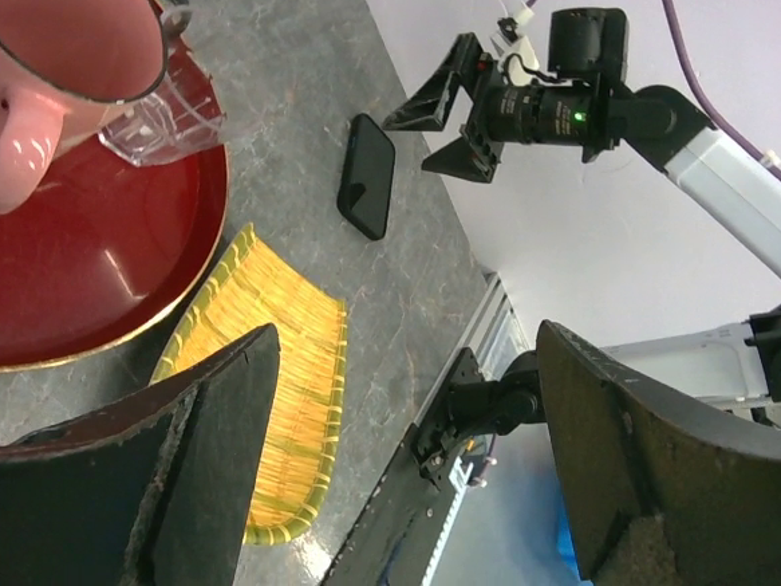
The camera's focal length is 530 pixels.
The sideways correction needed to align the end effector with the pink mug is 0.174m left.
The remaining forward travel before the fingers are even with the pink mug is 0.178m.
